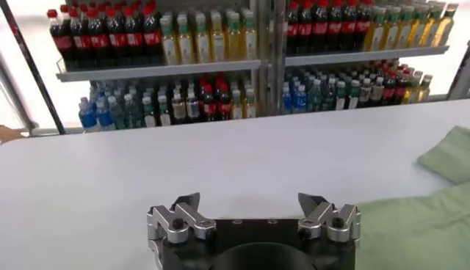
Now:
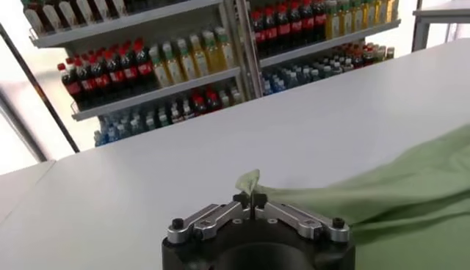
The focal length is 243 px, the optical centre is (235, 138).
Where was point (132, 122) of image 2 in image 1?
[126, 97]
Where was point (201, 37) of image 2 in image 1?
[224, 16]
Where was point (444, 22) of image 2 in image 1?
out of view
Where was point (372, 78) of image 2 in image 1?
[447, 123]
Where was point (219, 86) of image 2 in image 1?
[232, 76]
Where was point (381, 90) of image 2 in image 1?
[467, 146]
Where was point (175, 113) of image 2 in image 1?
[177, 97]
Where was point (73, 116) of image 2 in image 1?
[58, 75]
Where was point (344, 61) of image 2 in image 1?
[375, 80]
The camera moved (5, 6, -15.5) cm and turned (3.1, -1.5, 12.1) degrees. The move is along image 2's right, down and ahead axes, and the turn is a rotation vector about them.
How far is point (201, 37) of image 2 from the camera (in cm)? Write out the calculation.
Same point in image 1: (224, 16)
Lens distortion: small
Corrected for the turn = (224, 16) rotated by (-3.1, 1.5, -12.1) degrees = (207, 36)
Disparity in x = 207 - 201 = 6 px, too small to triangulate
Depth by eye ~ 125.8 cm
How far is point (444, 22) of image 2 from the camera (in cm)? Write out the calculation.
Same point in image 1: out of view, so can't triangulate
Depth by eye ~ 112.1 cm
